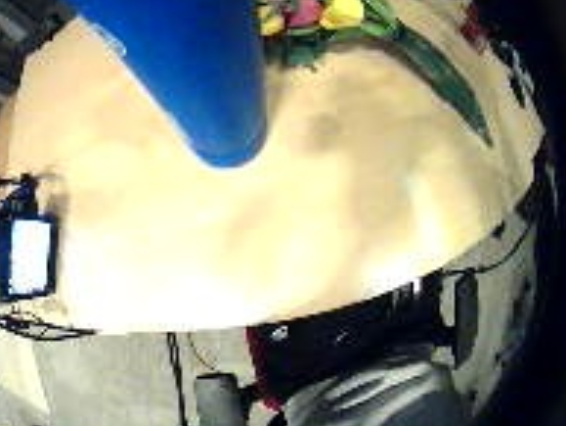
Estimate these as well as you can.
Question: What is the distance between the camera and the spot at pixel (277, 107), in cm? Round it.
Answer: Its depth is about 27 cm.

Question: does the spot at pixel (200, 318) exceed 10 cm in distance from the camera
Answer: Yes

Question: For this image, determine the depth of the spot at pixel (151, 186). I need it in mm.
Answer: 258 mm or so.

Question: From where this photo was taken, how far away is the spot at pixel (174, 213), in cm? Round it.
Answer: 26 cm.

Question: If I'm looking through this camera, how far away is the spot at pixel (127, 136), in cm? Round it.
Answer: Maybe 26 cm.

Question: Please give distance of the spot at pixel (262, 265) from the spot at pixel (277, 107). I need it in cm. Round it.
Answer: ~18 cm

